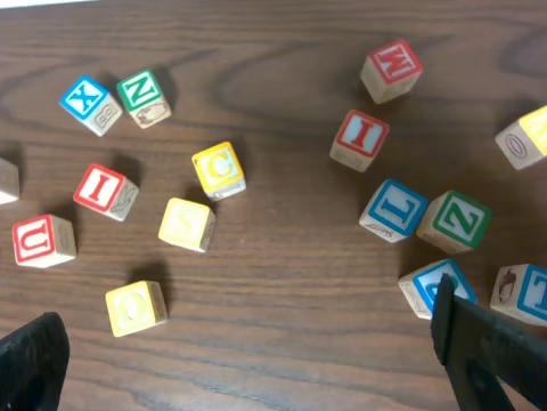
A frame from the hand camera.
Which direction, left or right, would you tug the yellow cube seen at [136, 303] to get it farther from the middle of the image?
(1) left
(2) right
(1) left
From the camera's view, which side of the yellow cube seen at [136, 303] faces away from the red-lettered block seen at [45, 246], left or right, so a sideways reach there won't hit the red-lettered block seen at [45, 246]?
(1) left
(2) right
(2) right
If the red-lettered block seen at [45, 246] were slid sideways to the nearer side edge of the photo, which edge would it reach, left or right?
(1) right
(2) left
(2) left
